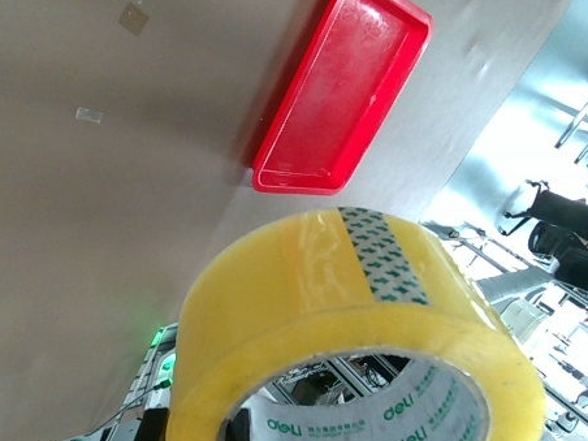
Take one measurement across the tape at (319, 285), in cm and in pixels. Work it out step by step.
True size ≈ 9.2 cm
Edges: (175, 366), (529, 364)
Apparent size = √((529 − 175)² + (366 − 364)²) = 354 px
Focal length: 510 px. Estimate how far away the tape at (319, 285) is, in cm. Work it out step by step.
Distance = focal length × true size ÷ apparent size = 510 × 9.2 ÷ 354 = 13.3 cm
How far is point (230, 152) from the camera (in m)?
0.757
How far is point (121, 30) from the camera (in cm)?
52.9
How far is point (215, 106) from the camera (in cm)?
67.8
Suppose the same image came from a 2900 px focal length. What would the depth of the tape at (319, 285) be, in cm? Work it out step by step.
Distance = focal length × true size ÷ apparent size = 2900 × 9.2 ÷ 354 = 75.4 cm
